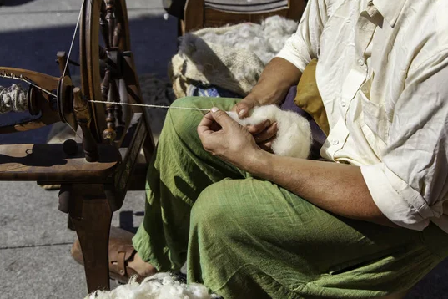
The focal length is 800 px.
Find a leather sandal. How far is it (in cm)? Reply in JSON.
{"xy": [114, 255], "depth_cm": 190.1}
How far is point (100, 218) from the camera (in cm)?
168.8
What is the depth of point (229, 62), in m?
2.228
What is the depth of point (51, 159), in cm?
164.1
